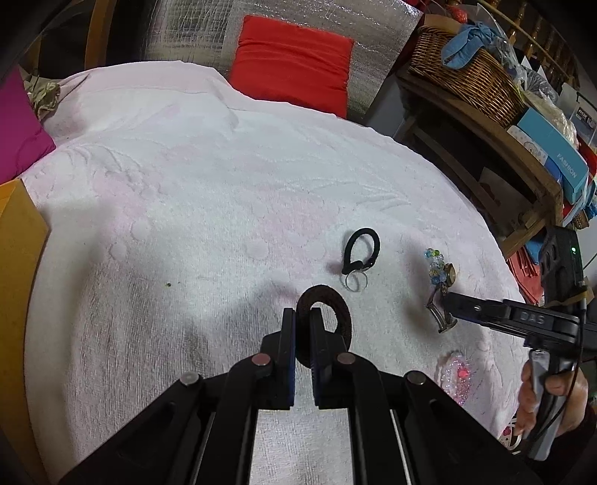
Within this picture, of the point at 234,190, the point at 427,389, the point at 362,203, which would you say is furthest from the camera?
the point at 362,203

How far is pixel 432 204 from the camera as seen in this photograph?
35.5cm

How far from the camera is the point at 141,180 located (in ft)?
0.60

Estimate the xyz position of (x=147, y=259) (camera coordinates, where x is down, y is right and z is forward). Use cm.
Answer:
(0.3, -11.3, 14.4)

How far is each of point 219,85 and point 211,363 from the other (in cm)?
50.1

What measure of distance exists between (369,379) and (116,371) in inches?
5.46

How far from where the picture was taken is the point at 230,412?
0.183 ft

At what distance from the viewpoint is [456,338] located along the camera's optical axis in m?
0.19

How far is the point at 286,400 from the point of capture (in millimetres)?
68

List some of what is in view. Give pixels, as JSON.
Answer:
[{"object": "wicker basket", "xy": [466, 70]}, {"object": "dark brown ring", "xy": [338, 311]}, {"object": "small clear ring", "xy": [354, 281]}, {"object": "soft black hair tie", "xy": [360, 249]}]

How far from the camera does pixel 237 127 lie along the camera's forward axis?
12.08 inches

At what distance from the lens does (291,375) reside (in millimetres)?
76

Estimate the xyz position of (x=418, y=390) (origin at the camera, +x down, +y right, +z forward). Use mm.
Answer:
(46, 41, 61)

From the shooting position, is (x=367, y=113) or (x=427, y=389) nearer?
(x=427, y=389)

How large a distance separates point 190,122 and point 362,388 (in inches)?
15.11

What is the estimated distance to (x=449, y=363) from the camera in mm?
168

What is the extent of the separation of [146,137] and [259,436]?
0.36m
